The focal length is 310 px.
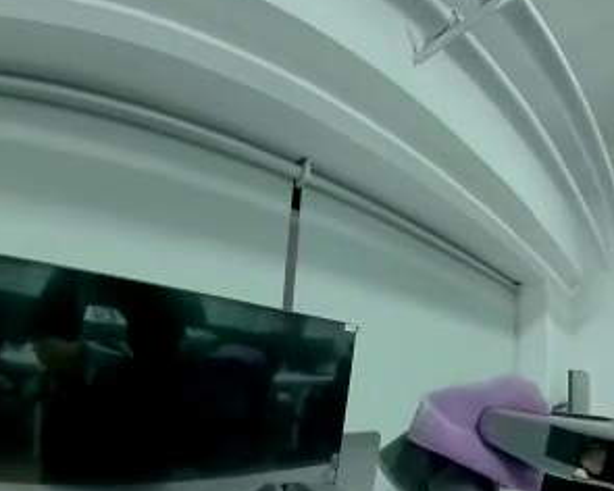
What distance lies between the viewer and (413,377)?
1189 millimetres

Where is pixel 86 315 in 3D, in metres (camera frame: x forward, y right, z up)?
(0.283, -0.234, -0.063)

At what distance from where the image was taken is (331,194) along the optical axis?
3.844 feet

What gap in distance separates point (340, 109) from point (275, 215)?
0.388m

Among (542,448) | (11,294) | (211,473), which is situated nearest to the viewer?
(542,448)

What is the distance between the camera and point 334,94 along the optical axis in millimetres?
1036

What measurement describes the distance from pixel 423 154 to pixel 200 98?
2.907 ft

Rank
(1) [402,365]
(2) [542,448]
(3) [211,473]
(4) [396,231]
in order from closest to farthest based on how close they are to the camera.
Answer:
(2) [542,448], (3) [211,473], (1) [402,365], (4) [396,231]

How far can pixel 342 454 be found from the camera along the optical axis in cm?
56.5

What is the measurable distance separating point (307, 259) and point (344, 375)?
59.1 centimetres

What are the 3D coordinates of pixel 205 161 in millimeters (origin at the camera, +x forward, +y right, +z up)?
(930, -297, 259)

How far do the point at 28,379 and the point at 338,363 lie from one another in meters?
0.418

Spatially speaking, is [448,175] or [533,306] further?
[533,306]

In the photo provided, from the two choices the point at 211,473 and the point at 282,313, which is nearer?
the point at 211,473

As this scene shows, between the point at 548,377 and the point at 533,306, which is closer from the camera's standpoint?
the point at 548,377

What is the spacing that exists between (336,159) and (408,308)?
0.666 m

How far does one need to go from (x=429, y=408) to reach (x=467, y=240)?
1.523 metres

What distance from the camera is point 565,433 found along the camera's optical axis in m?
0.127

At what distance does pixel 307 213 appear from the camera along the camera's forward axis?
109.4 cm

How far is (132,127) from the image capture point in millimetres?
830

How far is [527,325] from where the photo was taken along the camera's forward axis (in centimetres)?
186.2

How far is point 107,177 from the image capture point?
75.1cm

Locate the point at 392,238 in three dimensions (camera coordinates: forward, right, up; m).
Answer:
(1.324, 0.355, 0.037)
